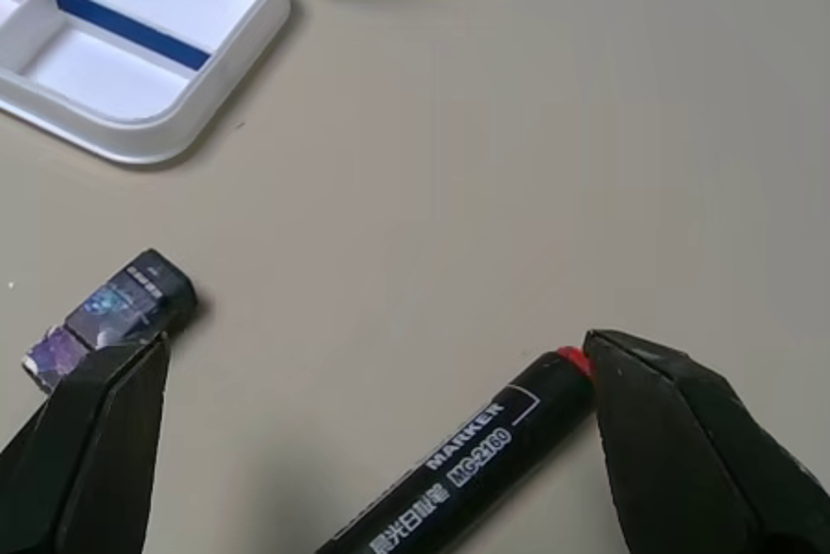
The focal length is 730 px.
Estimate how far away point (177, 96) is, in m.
0.204
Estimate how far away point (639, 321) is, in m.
0.190
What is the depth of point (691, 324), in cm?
19.0
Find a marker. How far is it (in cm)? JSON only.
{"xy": [426, 501], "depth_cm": 15.7}
